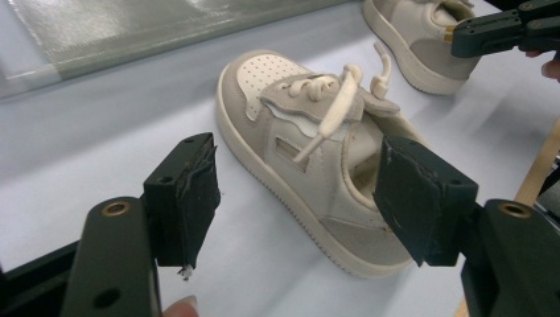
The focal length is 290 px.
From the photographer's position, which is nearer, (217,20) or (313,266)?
(313,266)

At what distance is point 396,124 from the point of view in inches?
5.73

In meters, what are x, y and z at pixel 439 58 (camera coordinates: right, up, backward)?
(0.145, 0.091, -0.259)

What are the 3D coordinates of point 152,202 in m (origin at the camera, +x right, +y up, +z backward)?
(-0.032, -0.011, -0.073)

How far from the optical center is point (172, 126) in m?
0.18

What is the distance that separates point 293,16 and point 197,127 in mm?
178

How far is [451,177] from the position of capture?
0.245ft

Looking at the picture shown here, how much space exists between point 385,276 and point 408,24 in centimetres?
24.3

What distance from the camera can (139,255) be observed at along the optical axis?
58 mm

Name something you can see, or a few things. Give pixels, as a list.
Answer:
- loose laces [337, 105]

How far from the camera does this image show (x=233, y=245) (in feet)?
0.50

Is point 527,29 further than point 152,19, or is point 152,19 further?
point 152,19

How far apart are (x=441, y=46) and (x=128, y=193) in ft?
0.90

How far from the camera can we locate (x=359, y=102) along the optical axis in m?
0.13

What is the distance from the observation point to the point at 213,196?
0.318 ft

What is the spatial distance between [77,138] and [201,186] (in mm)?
124

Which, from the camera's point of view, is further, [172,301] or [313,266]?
[313,266]

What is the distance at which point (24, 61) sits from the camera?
183 mm
